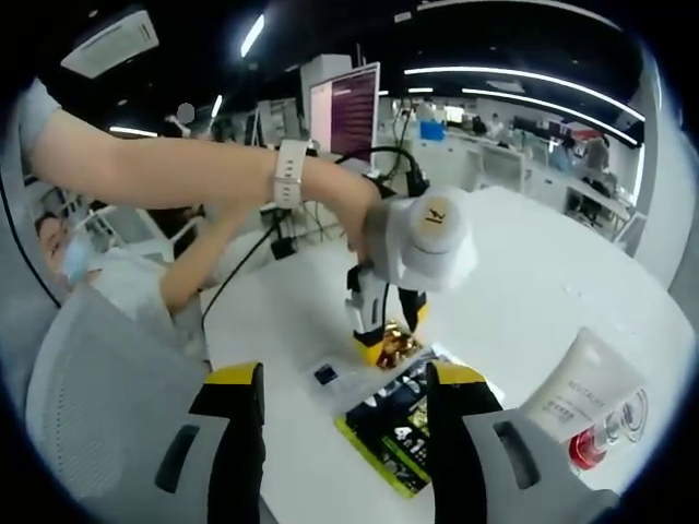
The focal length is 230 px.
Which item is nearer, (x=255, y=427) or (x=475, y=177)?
(x=255, y=427)

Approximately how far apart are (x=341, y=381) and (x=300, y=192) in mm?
205

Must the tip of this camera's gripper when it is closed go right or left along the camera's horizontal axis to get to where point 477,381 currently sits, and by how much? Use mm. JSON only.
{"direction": "right", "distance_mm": 40}

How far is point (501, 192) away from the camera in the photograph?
787mm

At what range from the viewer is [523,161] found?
122.6 centimetres

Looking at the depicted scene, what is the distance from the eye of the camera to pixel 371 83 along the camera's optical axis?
1.180 ft

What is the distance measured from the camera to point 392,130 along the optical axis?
112.57 inches

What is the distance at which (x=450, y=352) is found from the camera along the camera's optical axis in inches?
10.12

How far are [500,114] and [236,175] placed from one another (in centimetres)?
514.6

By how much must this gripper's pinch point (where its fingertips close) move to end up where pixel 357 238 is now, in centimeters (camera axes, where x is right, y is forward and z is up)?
(-0.2, 5.3, 7.5)

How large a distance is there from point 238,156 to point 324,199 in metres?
0.079

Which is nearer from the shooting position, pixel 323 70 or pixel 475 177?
pixel 475 177

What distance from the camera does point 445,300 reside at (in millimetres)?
333

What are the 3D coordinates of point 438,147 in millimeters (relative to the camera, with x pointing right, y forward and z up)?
(1035, 2215, 1291)

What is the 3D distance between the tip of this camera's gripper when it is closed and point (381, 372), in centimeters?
14.3

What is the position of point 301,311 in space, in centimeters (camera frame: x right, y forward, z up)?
(-6.6, 33.8, -7.3)

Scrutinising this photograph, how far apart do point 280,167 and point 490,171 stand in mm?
2022

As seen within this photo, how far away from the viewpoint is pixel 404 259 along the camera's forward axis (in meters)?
0.147

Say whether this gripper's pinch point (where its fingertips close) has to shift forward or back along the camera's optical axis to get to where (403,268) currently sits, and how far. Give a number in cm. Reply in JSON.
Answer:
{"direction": "forward", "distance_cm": 2.6}

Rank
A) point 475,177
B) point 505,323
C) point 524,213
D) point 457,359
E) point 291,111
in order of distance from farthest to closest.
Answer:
1. point 291,111
2. point 475,177
3. point 524,213
4. point 505,323
5. point 457,359

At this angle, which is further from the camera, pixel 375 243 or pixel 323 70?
pixel 323 70

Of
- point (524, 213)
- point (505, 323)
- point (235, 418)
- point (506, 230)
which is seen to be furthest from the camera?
point (524, 213)

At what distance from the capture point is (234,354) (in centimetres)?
27.3

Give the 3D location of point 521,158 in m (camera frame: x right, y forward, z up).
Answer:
(1.315, 1.232, 0.783)

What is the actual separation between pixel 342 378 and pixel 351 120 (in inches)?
19.89

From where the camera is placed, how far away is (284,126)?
12.819 feet

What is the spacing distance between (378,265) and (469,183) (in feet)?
7.768
